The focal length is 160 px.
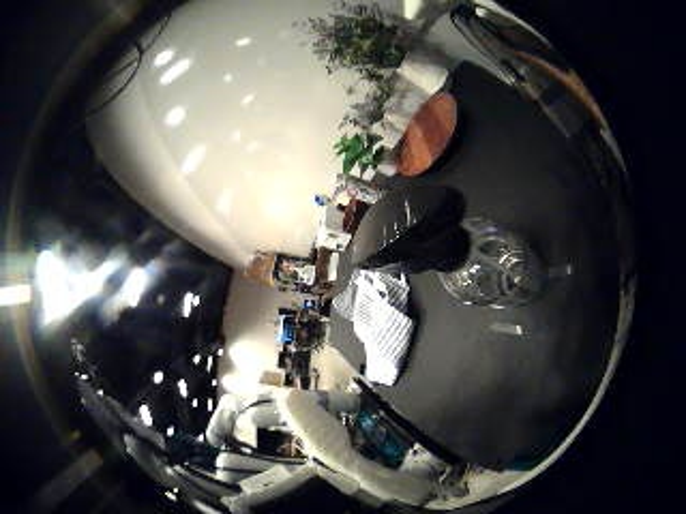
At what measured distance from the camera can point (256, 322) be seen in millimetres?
5190

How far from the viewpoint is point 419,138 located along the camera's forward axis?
1.195 feet

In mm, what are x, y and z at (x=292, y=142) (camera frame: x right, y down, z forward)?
(-257, -588, 729)

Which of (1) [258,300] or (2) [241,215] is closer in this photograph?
(2) [241,215]

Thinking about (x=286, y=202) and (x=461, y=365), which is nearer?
(x=461, y=365)

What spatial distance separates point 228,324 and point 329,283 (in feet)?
18.030

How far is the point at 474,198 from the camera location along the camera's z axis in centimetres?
22.6

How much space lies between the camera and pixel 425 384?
226 mm

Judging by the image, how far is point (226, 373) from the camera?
13.825ft

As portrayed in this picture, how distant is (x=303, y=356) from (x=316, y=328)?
5.277 feet

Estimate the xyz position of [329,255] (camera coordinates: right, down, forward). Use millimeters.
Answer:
(-145, 26, 1889)

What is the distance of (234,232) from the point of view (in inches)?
77.97

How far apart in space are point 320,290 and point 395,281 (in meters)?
1.639

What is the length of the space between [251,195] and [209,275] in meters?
4.853

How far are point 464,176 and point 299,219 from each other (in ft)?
4.651

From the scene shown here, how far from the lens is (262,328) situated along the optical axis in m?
5.174

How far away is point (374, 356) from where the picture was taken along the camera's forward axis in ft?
1.279

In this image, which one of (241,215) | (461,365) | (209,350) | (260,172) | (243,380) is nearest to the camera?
(461,365)

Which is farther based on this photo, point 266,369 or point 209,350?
point 266,369

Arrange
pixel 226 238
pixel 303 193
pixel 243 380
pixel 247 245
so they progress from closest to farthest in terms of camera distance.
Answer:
pixel 303 193 → pixel 247 245 → pixel 226 238 → pixel 243 380

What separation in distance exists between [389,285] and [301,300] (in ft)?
19.545

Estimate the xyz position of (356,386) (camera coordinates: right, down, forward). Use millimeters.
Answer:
(66, 566, 565)

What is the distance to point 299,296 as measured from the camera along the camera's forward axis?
5.886 m
